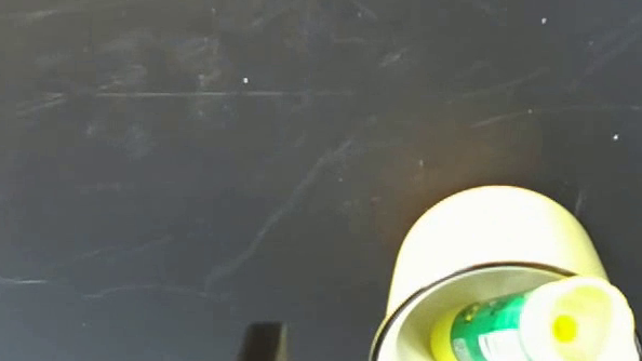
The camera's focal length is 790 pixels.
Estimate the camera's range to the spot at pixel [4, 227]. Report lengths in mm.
379 millimeters
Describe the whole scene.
A pale cream-yellow cup sits at the lower right on a dark, scratched surface. A green and yellow tube-like item with a pale end sticks out of the cup. Most of the rest of the surface is bare, apart from scuffs, small specks and a dark shape at the bottom edge.
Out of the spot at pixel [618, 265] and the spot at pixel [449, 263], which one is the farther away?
the spot at pixel [618, 265]
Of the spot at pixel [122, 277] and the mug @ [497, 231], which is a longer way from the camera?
the spot at pixel [122, 277]
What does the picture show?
It shows a pale yellowish cup holding a green and yellow tube-like item on a dark, scratched surface.
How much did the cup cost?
Can't tell from the photo.
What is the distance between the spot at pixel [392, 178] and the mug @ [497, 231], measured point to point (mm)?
77 millimeters
